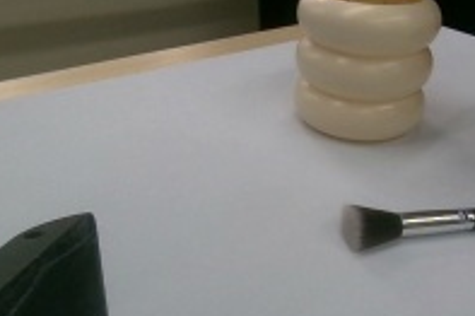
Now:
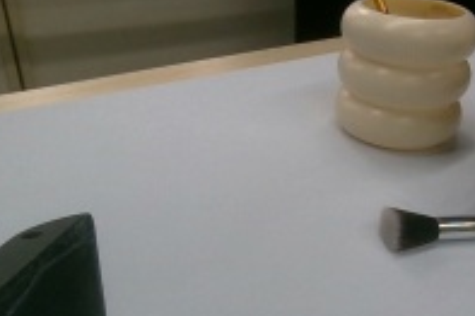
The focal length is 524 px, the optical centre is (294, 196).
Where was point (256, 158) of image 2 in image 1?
[213, 154]
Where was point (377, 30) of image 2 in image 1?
[334, 17]
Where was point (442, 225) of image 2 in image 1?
[405, 221]
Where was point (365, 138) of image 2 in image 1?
[326, 130]
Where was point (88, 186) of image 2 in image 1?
[31, 192]
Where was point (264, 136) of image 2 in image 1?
[221, 131]
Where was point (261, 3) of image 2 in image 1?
out of view
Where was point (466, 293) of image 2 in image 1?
[432, 292]
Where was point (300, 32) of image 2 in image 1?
[264, 19]
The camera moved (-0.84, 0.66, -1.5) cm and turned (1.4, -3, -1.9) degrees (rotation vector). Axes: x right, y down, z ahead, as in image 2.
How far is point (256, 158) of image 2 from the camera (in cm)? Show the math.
In image 1: (213, 154)
Lens distortion: small
Without the rotation = (213, 154) rotated by (-1.4, 3, 1.9) degrees = (242, 165)
Parallax in x = 242 - 256 = -14 px
Pixels from centre = 242 - 294 = -52 px
Depth = (focal length * move right - pixels from centre * move ahead) / parallax = (524 * (-0.84) - (-52) * (-1.5)) / (-14) = (-440.16 - 78) / (-14) = -518.16 / (-14) = 37.0 cm
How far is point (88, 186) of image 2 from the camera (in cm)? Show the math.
In image 1: (31, 192)
Lens distortion: small
Without the rotation = (31, 192) rotated by (-1.4, 3, 1.9) degrees = (65, 197)
Parallax in x = 65 - 88 = -23 px
Pixels from centre = 65 - 294 = -229 px
Depth = (focal length * move right - pixels from centre * move ahead) / parallax = (524 * (-0.84) - (-229) * (-1.5)) / (-23) = (-440.16 - 343.5) / (-23) = -783.66 / (-23) = 34.1 cm
